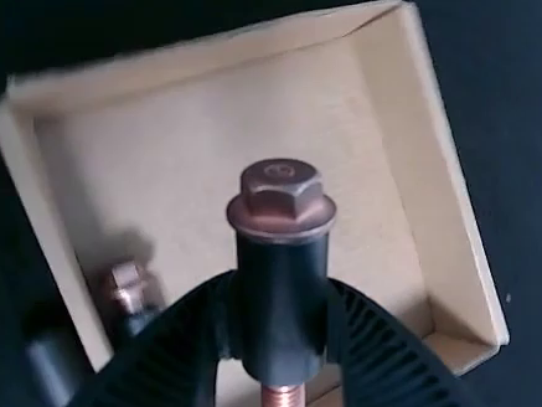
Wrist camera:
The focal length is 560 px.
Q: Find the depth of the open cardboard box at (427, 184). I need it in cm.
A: 28.1 cm.
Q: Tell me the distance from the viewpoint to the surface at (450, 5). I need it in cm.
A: 31.5 cm.
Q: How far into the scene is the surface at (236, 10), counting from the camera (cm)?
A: 26.3 cm.
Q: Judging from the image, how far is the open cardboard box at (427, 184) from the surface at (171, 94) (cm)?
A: 13.2 cm.
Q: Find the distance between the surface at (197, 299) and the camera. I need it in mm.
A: 117 mm.
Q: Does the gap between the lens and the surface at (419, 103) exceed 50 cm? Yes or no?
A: No.
